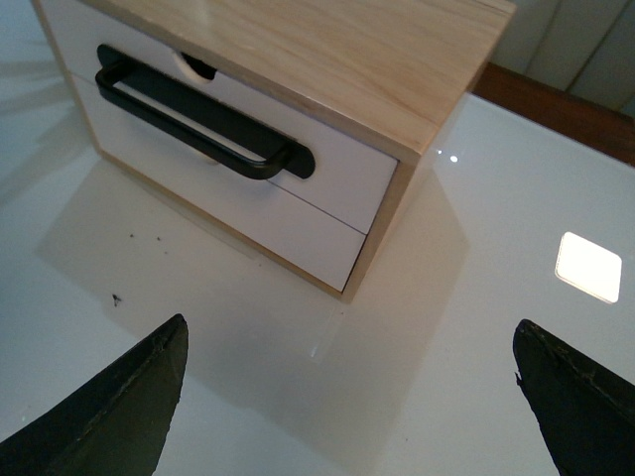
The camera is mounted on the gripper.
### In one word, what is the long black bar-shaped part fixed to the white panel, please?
Handle

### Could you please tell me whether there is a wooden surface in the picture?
Yes, there is.

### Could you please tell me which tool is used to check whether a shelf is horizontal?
A spirit level.

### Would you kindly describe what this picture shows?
A wooden box with a white front and a black handle sits on a pale, shiny surface, with two dark gripper fingers at the lower edges of the view.

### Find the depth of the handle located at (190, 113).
303 millimetres

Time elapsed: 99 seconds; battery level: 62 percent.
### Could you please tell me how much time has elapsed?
The elapsed time is 99 seconds.

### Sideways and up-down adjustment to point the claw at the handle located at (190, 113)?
Left 107 millimetres and up 4 millimetres

